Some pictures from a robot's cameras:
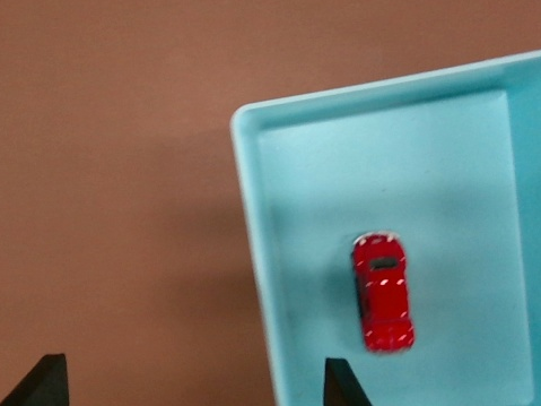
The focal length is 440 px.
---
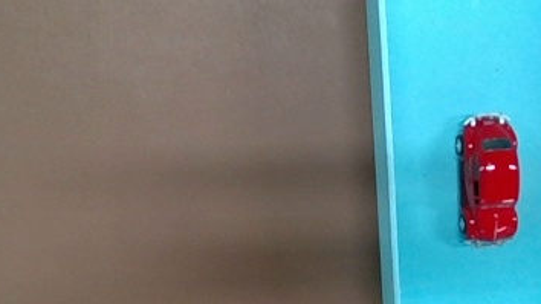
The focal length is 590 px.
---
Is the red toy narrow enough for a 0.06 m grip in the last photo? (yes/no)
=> yes
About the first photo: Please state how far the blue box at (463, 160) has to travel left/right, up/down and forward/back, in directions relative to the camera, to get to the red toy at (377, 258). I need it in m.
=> left: 0.081; down: 0.086; back: 0.013
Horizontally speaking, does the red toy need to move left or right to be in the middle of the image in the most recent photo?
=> left
